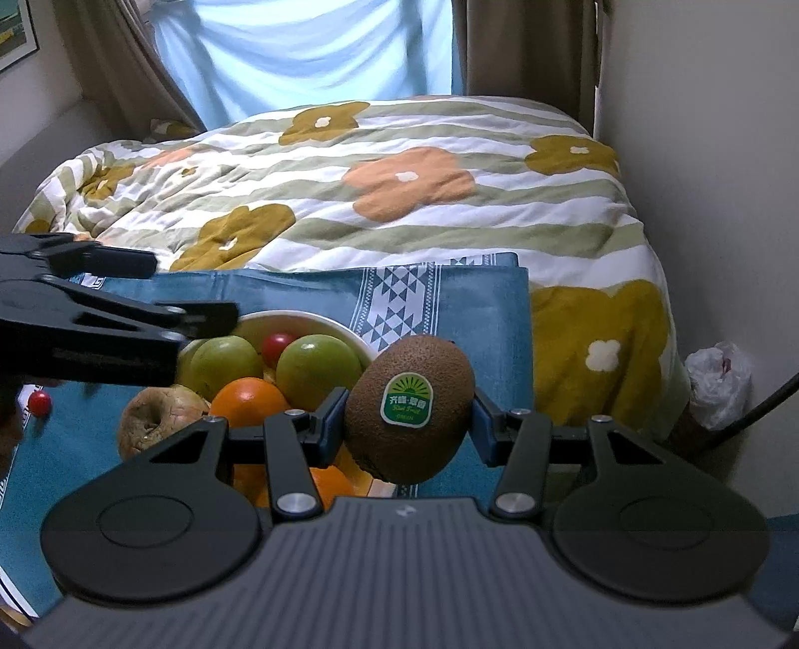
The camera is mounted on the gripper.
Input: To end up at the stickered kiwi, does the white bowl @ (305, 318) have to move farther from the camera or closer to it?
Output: closer
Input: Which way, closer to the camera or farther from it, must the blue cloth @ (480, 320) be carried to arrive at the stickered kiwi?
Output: closer
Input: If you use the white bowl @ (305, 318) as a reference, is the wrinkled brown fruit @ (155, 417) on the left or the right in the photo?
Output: left
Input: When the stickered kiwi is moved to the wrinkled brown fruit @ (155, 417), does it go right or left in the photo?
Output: left
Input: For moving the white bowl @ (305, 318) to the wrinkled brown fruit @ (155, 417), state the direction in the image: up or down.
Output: down
